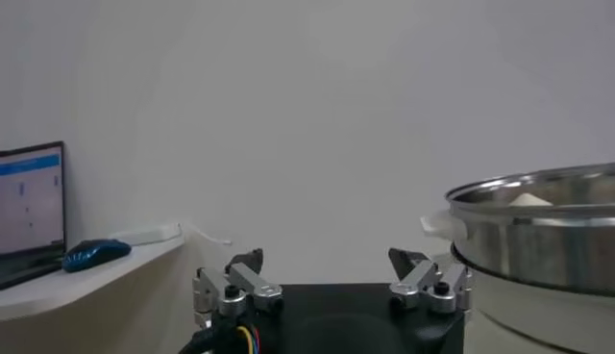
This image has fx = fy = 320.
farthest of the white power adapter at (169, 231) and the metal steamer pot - the white power adapter
